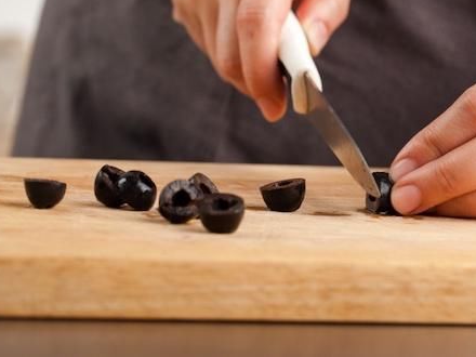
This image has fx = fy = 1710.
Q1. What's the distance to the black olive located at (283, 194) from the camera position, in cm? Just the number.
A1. 86.7

